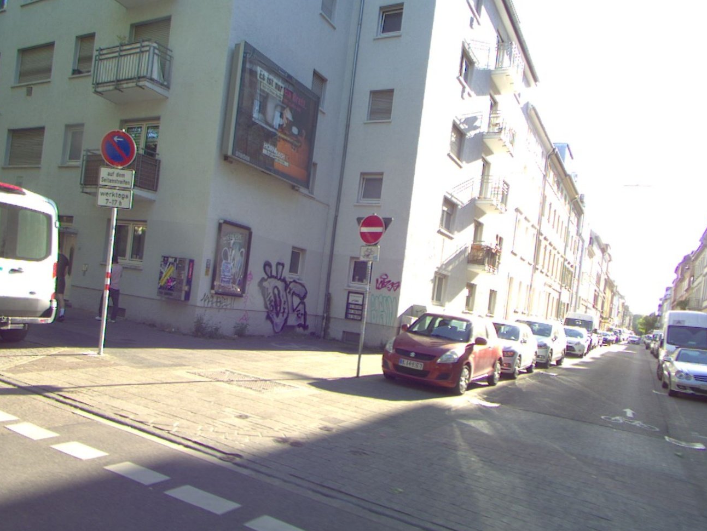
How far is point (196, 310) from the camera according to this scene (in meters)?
13.4

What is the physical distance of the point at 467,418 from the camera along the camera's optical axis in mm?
8299

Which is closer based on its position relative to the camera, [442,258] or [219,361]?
[219,361]

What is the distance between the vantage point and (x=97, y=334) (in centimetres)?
1139

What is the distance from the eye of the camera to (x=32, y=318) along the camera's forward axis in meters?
8.61

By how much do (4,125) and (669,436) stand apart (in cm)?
2089

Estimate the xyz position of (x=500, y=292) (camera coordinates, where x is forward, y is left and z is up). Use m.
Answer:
(29.65, -7.92, -1.43)

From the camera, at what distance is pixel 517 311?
34.1 meters

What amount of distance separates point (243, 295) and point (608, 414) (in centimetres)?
922

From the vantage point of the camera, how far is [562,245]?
1917 inches

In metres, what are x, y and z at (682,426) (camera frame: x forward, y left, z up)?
(10.51, -6.24, -2.95)

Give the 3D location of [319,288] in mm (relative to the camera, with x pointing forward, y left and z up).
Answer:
(18593, 1175, -783)

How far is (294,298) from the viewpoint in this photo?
17270mm

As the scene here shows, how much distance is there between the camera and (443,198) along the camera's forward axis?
20.0 meters

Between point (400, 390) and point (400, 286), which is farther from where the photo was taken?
point (400, 286)

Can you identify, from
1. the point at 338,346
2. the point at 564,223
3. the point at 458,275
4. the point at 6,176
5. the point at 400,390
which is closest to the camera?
the point at 400,390

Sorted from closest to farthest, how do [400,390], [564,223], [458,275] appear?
1. [400,390]
2. [458,275]
3. [564,223]

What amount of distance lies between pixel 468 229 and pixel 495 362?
11493 millimetres

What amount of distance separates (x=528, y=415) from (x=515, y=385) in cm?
440

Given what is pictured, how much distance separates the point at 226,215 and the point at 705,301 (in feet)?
189

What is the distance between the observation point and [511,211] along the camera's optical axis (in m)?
30.1

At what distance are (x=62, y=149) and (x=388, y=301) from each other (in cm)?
1123

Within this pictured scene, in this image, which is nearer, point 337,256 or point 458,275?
point 337,256
